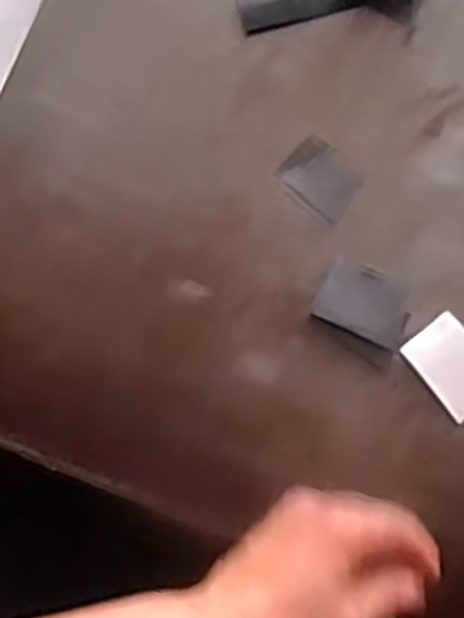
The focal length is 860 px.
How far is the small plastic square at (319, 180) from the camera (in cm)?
55.7
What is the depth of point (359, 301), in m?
0.521
